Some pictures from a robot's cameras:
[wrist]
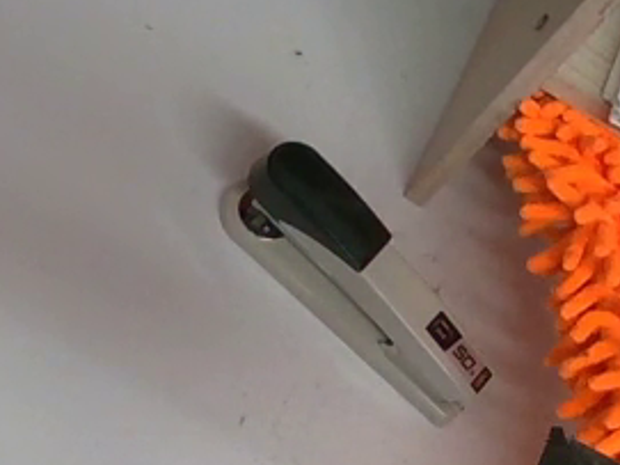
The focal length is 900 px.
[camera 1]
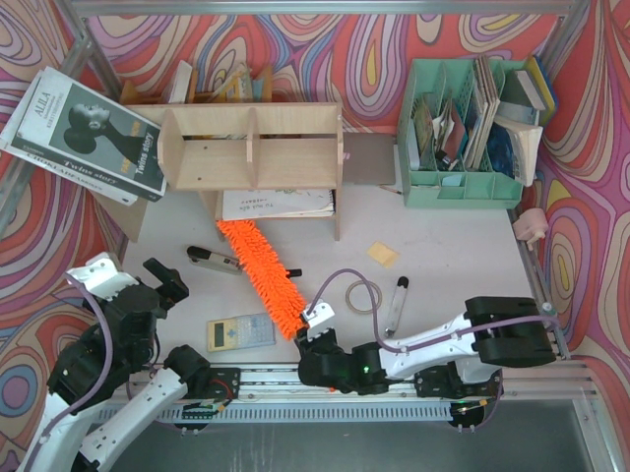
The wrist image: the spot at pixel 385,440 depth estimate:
16 inches.
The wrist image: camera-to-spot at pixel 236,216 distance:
17 inches.
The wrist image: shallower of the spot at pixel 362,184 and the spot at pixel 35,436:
The spot at pixel 35,436.
